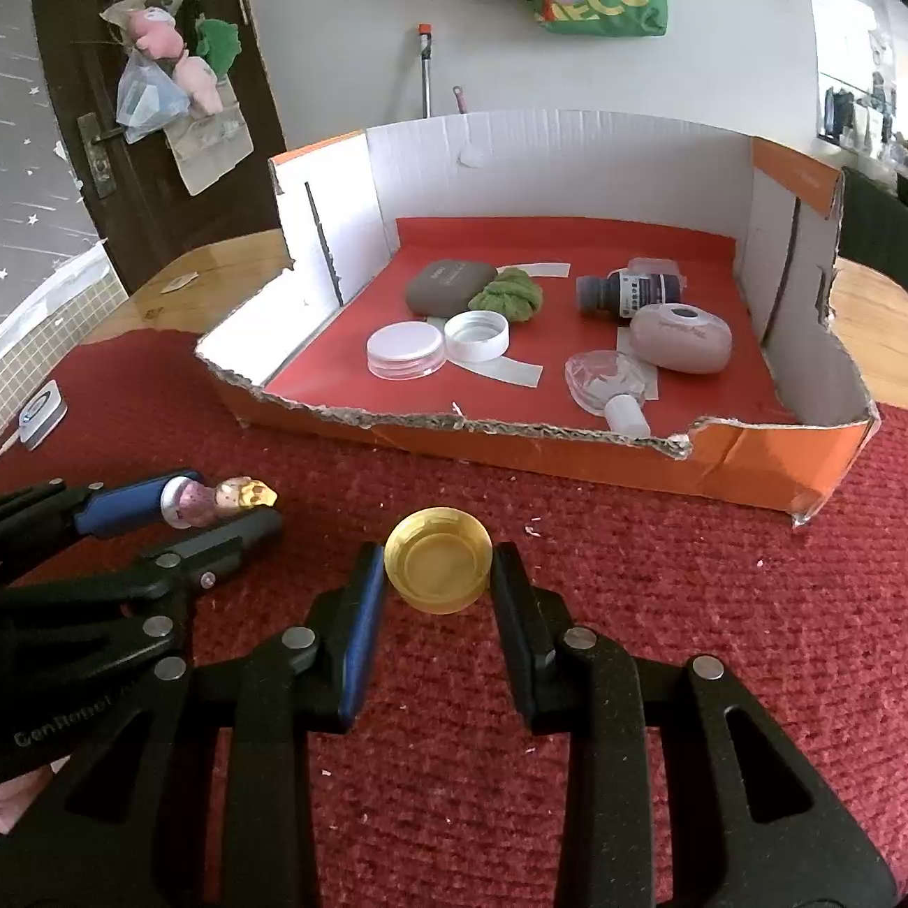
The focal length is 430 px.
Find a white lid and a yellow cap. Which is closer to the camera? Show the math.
White lid: pixel (406, 350), depth ~ 20.2 cm
Yellow cap: pixel (439, 570), depth ~ 11.8 cm
Compare the depths: 11.8 < 20.2
Answer: yellow cap
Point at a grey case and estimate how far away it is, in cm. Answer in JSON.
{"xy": [450, 287], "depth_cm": 23.3}
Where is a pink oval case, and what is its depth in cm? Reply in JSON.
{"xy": [682, 337], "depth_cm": 16.5}
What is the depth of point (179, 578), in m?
0.093
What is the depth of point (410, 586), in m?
0.118
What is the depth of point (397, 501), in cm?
16.6
